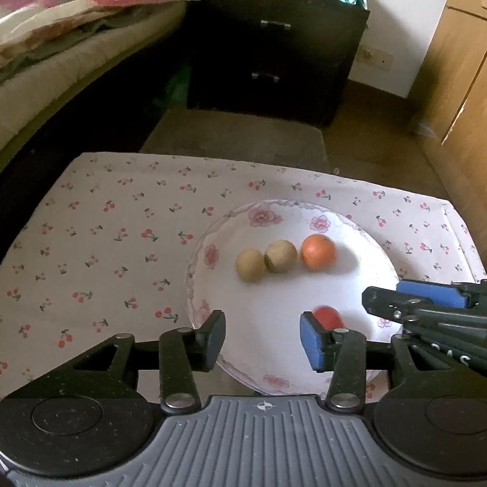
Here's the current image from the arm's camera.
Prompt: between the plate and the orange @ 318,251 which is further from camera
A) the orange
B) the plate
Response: A

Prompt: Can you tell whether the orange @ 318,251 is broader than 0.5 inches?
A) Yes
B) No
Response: A

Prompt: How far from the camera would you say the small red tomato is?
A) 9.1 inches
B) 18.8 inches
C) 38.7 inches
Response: A

